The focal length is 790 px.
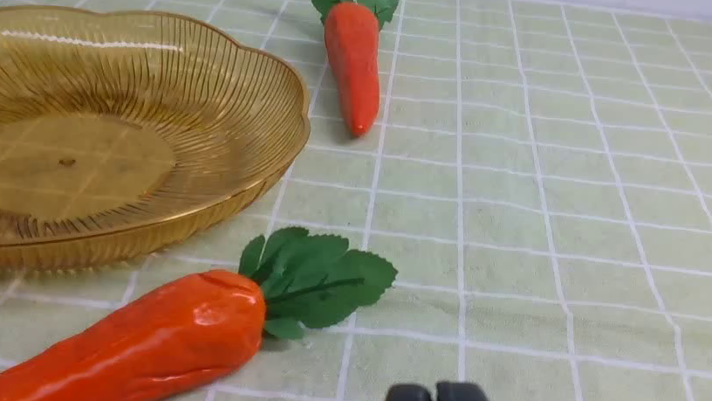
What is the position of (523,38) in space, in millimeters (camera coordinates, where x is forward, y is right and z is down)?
(667, 141, -136)

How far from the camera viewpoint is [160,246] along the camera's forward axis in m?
0.357

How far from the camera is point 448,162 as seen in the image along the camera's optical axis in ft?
1.572

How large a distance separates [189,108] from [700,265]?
30.4 centimetres

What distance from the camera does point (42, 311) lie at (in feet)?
1.111

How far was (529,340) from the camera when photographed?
0.349 metres

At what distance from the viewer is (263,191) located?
393 mm

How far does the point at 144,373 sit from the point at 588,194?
0.934 ft

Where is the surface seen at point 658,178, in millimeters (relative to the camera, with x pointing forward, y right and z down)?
(487, 189, -14)

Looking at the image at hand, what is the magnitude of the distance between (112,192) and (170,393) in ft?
0.488

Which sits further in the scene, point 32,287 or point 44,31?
point 44,31

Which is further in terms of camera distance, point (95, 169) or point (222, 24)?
point (222, 24)

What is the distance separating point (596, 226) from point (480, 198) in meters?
0.067

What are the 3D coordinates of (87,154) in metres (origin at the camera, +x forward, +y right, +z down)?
(0.442, -0.144, -0.025)

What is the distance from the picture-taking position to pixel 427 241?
1.333 ft

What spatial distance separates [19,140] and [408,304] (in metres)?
0.236

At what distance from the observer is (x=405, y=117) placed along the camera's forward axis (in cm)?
52.5

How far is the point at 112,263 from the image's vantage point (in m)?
0.353

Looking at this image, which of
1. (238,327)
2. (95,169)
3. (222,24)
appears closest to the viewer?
(238,327)

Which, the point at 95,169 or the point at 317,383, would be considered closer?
the point at 317,383

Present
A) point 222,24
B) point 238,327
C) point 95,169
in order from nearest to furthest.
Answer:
point 238,327
point 95,169
point 222,24

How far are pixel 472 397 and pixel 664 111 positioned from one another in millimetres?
520

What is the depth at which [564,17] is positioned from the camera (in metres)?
0.725
